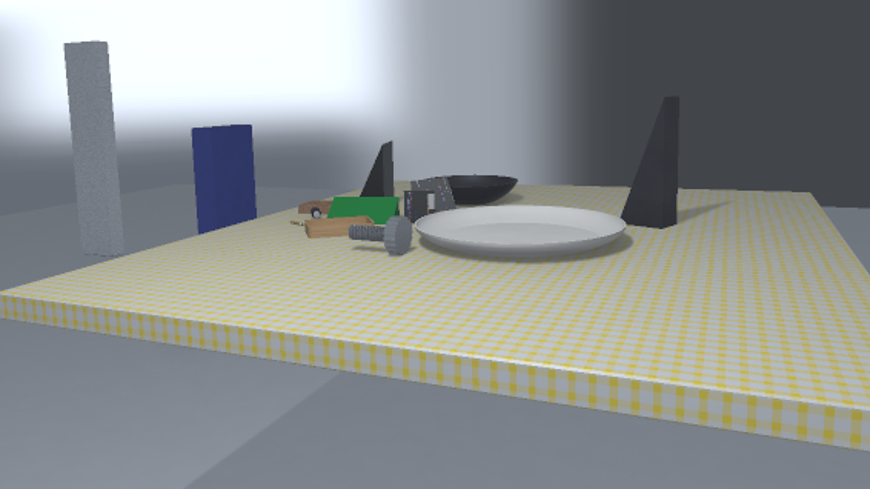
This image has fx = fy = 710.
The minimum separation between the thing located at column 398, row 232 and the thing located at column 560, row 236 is 0.009 m.
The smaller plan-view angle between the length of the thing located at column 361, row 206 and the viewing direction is 79°.
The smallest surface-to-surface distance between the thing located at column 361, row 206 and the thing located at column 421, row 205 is 0.015 m.
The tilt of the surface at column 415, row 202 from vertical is 0°.
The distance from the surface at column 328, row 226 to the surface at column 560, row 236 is 0.319 m.
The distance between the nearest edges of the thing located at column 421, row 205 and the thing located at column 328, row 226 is 0.057 m.
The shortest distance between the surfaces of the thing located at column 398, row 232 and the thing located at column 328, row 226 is 0.088 m.
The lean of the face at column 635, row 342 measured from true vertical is 90°.
